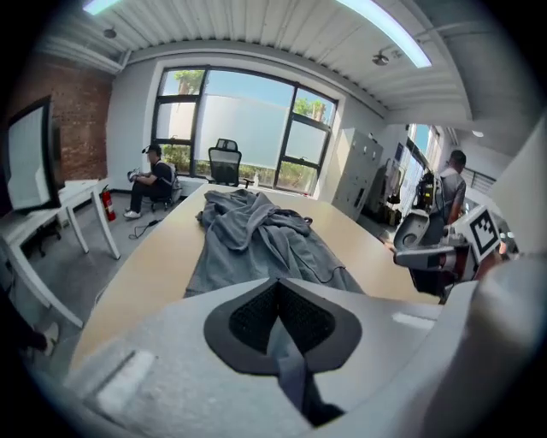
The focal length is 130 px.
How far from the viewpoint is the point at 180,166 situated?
6.906 ft

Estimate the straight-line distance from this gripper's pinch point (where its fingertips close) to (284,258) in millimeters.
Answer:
219

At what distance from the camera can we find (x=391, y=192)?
237.6cm

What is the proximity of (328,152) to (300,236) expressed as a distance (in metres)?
2.521

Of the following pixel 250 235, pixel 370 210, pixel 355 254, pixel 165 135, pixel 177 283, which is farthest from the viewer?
pixel 370 210

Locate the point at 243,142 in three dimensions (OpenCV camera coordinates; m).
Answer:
(-0.593, -1.358, 2.160)

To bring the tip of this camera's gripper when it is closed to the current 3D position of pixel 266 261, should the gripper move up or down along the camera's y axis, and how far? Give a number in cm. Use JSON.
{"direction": "down", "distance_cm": 6.1}

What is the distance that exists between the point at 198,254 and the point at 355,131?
248.9 centimetres

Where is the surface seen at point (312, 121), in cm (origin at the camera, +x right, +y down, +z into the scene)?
(72.5, -185.2, 213.5)

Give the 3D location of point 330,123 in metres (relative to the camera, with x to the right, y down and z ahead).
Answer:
(1.134, -1.901, 2.205)

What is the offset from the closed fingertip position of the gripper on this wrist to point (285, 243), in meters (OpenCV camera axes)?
(0.020, 0.027, 0.257)

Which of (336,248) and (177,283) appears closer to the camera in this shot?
(177,283)

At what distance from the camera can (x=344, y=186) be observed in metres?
2.073

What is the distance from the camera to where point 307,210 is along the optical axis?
0.779 m

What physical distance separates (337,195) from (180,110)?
322.5cm

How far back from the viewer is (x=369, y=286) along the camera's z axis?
30.8 cm

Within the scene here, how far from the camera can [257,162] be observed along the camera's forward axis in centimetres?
238.4

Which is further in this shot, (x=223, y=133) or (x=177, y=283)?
(x=223, y=133)

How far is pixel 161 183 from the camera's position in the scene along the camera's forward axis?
147.4 centimetres

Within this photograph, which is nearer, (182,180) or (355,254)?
(355,254)

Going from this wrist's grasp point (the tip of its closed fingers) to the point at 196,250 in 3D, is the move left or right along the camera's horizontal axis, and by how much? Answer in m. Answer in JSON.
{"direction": "left", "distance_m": 0.216}

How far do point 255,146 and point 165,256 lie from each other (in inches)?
95.60

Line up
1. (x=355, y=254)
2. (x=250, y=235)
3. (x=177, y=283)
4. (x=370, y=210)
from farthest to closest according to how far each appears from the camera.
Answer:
1. (x=370, y=210)
2. (x=355, y=254)
3. (x=250, y=235)
4. (x=177, y=283)

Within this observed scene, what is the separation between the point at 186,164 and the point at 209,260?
2.659 meters

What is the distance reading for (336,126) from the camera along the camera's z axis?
2086mm

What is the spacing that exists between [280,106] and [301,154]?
100.7 cm

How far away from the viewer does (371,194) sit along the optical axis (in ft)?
8.386
